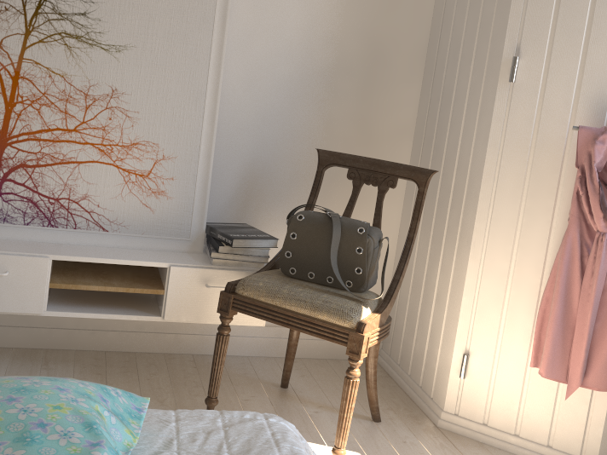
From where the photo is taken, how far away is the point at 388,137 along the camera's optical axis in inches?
121

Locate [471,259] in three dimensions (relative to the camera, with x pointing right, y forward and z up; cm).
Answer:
(58, 260, -11)

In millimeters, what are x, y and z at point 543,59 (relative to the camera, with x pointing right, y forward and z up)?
(785, 2419, 550)

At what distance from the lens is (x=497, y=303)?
258 centimetres

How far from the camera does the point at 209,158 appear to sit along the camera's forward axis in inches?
110

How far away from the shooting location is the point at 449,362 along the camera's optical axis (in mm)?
2690

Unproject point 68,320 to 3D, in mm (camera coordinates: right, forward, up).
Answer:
(-888, 2891, -350)

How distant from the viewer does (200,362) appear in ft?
9.76

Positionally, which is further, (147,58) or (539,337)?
(147,58)

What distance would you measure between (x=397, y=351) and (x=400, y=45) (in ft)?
4.09

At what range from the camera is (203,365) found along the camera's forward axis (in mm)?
2946

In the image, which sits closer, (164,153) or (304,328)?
(304,328)

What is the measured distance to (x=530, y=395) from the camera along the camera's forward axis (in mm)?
2554

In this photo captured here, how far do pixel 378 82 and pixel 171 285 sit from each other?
116 centimetres

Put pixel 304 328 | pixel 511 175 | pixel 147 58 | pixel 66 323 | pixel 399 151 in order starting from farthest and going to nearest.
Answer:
pixel 399 151
pixel 66 323
pixel 147 58
pixel 511 175
pixel 304 328

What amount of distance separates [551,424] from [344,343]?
2.62ft

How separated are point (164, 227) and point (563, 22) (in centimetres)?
155

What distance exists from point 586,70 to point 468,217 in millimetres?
629

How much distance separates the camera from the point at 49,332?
2878mm

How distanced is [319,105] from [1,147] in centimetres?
119

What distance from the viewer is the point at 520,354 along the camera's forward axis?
256 centimetres

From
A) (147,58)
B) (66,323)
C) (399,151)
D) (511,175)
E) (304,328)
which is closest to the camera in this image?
(304,328)

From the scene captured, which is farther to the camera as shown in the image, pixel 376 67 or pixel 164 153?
pixel 376 67
